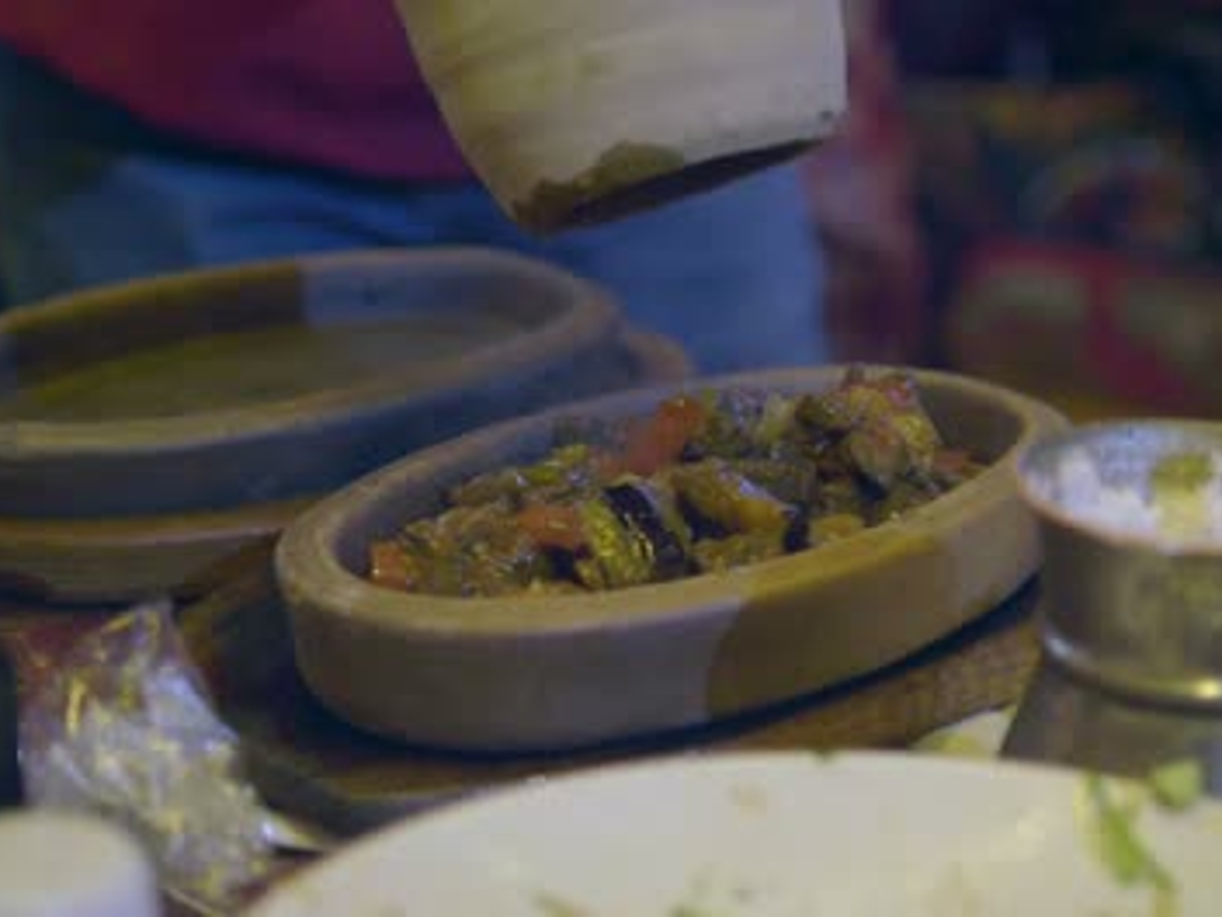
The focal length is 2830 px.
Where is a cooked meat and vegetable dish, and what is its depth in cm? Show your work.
Location: (685, 491)
Edge pixels: (373, 567), (935, 435)
Size in the image = sqrt((935 - 373)^2 + (567 - 435)^2) = 577 px
Physical size: about 18.6 cm
Depth = focal length * physical size / size in the image = 2830 * 18.6 / 577 = 91.2 cm
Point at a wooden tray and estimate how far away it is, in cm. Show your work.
Location: (425, 779)
Edge pixels: (230, 724), (1015, 696)
Size in the image = sqrt((1015 - 230)^2 + (724 - 696)^2) = 785 px
Physical size: about 24.1 cm
Depth = focal length * physical size / size in the image = 2830 * 24.1 / 785 = 86.9 cm
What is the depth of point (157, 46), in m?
1.202
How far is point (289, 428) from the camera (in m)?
0.995
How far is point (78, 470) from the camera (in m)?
0.985
